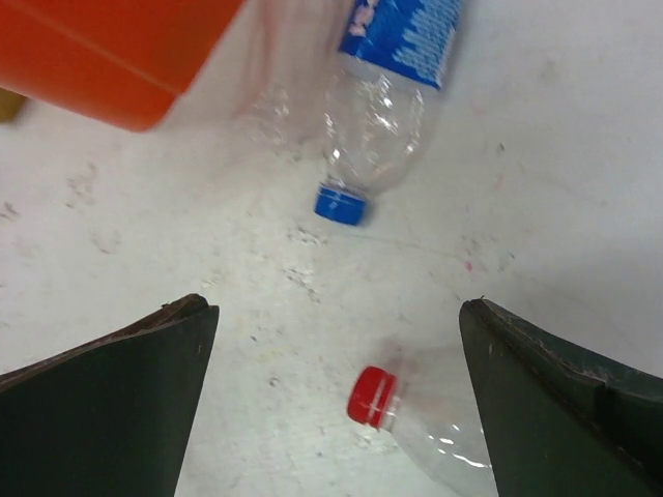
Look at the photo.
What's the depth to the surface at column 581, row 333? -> 25.9 centimeters
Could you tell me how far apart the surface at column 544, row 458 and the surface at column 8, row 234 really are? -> 40.0 centimeters
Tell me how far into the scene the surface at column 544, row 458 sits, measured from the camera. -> 8.7 centimeters
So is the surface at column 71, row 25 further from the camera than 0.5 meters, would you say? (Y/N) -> N
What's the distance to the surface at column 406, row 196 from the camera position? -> 28.5 centimeters
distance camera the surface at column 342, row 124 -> 26.5 centimeters
